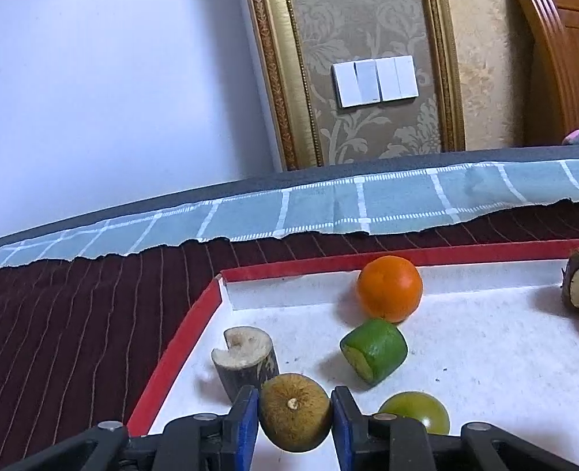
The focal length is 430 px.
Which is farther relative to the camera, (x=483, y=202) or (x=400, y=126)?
(x=400, y=126)

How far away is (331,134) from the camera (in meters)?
0.847

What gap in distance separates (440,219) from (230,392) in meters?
0.280

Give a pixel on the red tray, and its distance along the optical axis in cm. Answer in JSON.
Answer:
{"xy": [206, 313], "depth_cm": 28.0}

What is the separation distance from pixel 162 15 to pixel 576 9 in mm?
995

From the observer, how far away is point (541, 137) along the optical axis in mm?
927

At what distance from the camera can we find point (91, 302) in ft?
1.243

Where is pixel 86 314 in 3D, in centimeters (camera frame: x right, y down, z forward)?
(-18.6, 6.7, 36.1)

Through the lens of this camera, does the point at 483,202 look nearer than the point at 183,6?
Yes

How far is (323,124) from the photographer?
32.87 inches

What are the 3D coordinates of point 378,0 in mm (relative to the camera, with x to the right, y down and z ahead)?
(173, -480, 770)

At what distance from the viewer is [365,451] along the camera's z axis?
92 millimetres

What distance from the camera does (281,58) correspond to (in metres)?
0.758

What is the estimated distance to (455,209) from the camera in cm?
42.6

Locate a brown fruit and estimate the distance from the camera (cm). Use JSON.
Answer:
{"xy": [296, 412], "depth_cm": 13.0}

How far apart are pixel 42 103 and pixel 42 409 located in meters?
0.762

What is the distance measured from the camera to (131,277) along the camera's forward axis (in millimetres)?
411

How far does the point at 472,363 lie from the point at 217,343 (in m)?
0.162

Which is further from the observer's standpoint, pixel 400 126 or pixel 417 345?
pixel 400 126
